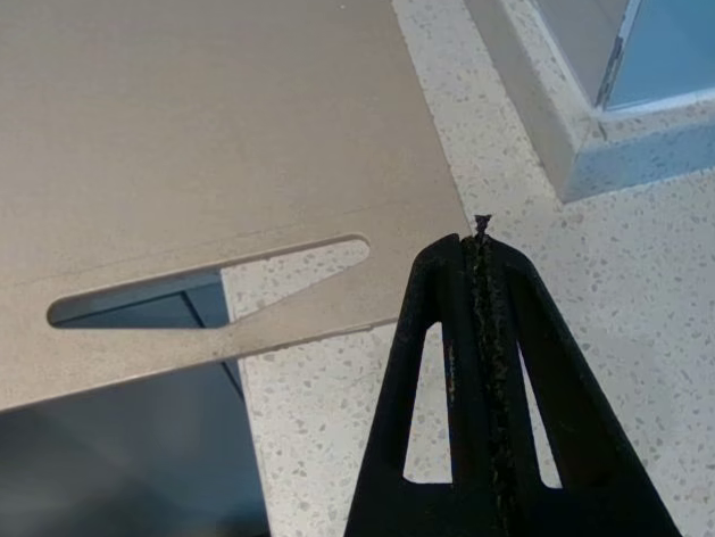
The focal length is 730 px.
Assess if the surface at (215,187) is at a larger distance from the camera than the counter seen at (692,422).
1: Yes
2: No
1
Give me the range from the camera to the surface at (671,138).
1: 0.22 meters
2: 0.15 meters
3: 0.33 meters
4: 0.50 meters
3
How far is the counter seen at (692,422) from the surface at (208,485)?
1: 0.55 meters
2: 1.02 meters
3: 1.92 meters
1
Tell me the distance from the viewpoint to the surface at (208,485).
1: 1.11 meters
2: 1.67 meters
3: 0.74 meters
3
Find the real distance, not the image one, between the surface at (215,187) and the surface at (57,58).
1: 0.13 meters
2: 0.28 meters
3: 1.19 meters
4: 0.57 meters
1
